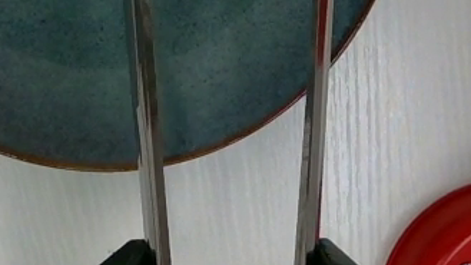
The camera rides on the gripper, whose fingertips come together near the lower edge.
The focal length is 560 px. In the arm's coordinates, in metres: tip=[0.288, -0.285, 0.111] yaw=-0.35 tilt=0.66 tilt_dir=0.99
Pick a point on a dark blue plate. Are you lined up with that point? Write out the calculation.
Dark blue plate: at (17, 9)
Going straight down, the gripper lands at: (193, 176)
Offset right in the picture ≈ -0.064 m
Offset up in the picture ≈ 0.068 m
Picture right, in the arm's axes = (cos(yaw), sin(yaw)) = (cos(-0.35), sin(-0.35)) = (0.939, -0.343)
Picture up, in the arm's axes = (-sin(yaw), cos(yaw)) = (0.343, 0.939)
Move = offset right · picture right + offset up · picture up = -0.064 · (0.939, -0.343) + 0.068 · (0.343, 0.939) = (-0.037, 0.086) m
Target = tip + move = (0.288, -0.285) + (-0.037, 0.086) = (0.251, -0.199) m
Distance to move = √((-0.037)² + 0.086²) = 0.094 m
Lined up (within 0.02 m)? 0.094 ≥ 0.02, so no
